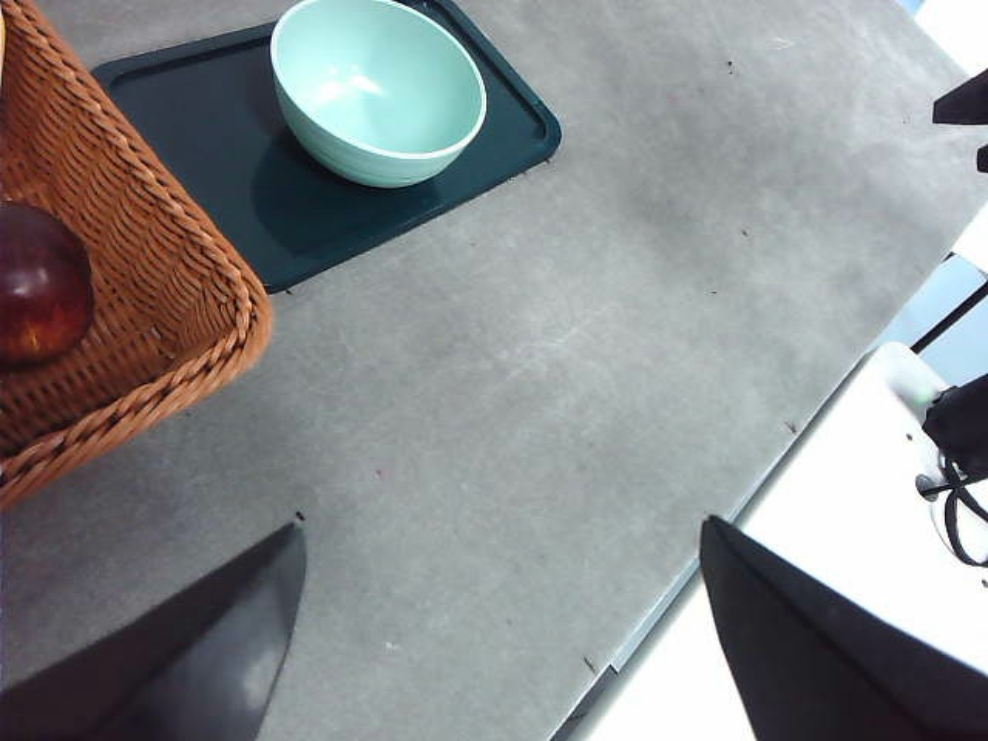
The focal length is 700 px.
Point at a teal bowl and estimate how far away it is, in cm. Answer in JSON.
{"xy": [382, 96], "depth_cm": 45.3}
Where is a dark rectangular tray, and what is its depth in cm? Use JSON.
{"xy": [201, 101], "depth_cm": 40.7}
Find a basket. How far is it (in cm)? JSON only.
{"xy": [182, 309], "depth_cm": 31.9}
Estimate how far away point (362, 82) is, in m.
0.45
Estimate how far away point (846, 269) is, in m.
0.57
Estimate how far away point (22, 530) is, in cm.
28.7
